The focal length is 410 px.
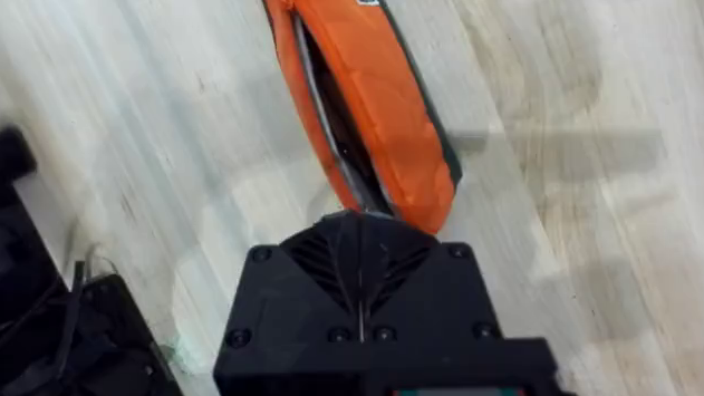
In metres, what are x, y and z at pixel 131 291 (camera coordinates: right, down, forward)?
(-0.219, 0.093, 0.409)

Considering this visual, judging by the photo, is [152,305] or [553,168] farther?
[152,305]

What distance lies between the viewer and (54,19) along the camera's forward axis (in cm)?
36.5

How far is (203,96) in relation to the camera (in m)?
0.35

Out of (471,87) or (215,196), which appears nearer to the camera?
(471,87)

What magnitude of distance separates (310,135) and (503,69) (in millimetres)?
149

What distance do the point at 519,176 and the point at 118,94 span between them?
34.8 centimetres

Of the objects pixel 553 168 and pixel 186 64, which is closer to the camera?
pixel 553 168

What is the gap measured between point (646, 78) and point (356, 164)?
210mm

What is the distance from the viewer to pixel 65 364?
355 millimetres

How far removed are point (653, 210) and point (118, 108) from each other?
17.43 inches

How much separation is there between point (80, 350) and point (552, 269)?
43.2 cm

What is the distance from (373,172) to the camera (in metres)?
0.24

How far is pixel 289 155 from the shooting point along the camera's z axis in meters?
0.34

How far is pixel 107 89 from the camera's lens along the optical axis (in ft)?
1.21

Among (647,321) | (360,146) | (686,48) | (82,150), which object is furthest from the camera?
(82,150)

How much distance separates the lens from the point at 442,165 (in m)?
0.26

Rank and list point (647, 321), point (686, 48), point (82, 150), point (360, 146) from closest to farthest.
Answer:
1. point (360, 146)
2. point (686, 48)
3. point (647, 321)
4. point (82, 150)

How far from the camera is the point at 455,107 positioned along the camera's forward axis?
0.30m

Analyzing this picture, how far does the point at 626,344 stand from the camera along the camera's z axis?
313mm

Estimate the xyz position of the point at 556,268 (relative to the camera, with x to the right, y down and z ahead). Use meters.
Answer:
(0.157, 0.054, 0.313)

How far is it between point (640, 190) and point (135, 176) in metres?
0.42

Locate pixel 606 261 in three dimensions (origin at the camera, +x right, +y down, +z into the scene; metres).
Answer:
(0.191, 0.048, 0.304)
